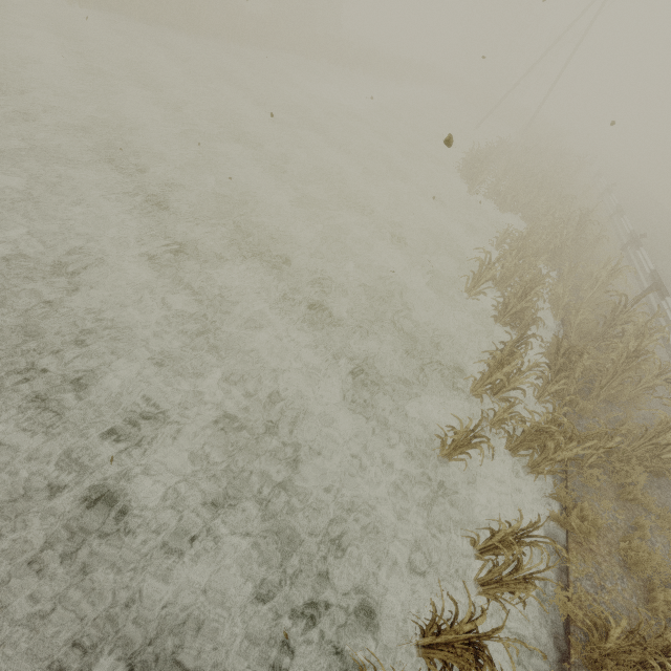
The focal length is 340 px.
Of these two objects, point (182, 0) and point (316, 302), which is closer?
point (316, 302)

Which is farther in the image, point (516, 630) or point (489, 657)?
point (516, 630)

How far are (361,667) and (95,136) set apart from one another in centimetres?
1375

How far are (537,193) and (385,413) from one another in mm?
14653

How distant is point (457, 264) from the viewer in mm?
11992

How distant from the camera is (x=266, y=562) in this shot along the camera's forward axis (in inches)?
173

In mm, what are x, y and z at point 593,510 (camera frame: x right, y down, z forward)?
(4643, 3136, 6027)

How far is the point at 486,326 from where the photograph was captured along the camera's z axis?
390 inches

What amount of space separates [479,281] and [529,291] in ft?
4.26

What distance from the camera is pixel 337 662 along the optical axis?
3.96 metres

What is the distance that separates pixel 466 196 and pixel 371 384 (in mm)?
13813

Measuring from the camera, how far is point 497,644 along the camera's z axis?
4590mm

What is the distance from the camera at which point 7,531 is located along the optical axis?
3824 millimetres

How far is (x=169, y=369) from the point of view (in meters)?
5.81

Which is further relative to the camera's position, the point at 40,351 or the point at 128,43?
the point at 128,43

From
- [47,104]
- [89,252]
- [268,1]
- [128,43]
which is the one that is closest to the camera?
[89,252]

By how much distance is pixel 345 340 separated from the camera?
25.2 feet

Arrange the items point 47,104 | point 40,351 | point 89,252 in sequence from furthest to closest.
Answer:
point 47,104, point 89,252, point 40,351

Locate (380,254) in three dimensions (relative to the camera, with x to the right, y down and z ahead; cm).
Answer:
(144, -263, 1085)

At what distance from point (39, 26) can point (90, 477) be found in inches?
821

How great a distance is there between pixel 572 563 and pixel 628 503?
6.72 ft
